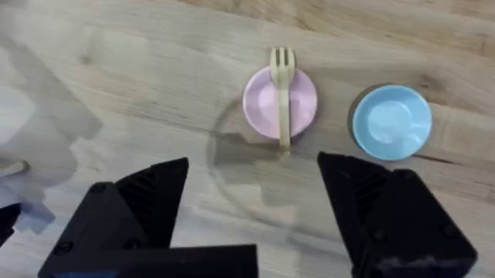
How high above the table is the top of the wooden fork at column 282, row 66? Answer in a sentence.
The top of the wooden fork at column 282, row 66 is 0.6 inches above the table.
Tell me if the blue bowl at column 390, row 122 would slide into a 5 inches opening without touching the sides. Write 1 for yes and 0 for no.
1
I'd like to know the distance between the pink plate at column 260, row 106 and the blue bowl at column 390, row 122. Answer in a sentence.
The real-world distance between the pink plate at column 260, row 106 and the blue bowl at column 390, row 122 is approximately 5.5 inches.
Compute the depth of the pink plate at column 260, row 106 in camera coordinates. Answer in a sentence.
In this image, the depth of the pink plate at column 260, row 106 is roughly 12.2 inches.
